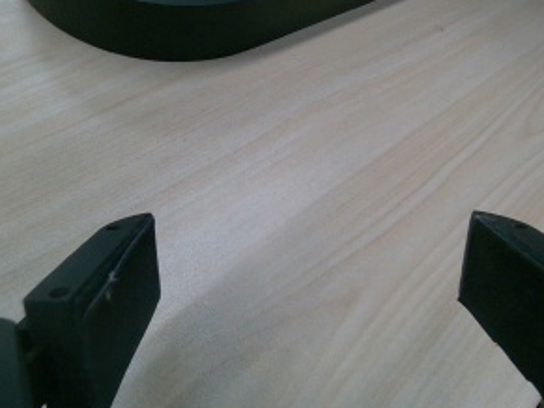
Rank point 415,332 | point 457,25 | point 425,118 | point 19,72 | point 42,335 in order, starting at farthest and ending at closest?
point 457,25 → point 425,118 → point 19,72 → point 415,332 → point 42,335

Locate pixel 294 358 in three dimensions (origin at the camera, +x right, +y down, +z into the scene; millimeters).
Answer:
(7, 51, 134)

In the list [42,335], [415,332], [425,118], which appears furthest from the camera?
[425,118]

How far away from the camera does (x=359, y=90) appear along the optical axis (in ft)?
0.665

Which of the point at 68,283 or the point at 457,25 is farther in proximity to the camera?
the point at 457,25

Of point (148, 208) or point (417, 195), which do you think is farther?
point (417, 195)

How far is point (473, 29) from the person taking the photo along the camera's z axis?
0.248 metres

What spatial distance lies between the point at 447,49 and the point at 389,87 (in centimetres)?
5.6

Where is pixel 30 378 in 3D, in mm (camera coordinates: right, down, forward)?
(-36, 26, 60)

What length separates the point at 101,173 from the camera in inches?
6.04

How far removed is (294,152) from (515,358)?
11.7 centimetres

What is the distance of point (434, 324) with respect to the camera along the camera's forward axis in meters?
0.150

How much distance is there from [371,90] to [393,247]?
8.5 centimetres

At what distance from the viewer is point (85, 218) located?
0.144 metres

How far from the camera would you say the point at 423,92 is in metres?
0.211

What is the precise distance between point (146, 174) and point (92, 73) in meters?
0.056

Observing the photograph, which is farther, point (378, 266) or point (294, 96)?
point (294, 96)

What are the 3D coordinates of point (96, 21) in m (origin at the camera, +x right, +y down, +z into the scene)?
(-0.073, -0.076, 0.169)

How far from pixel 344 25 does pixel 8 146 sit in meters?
0.175

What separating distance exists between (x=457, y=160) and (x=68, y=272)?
0.177 metres

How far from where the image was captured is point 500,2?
0.881 feet

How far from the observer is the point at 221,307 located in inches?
5.43

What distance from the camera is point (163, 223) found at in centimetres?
14.9
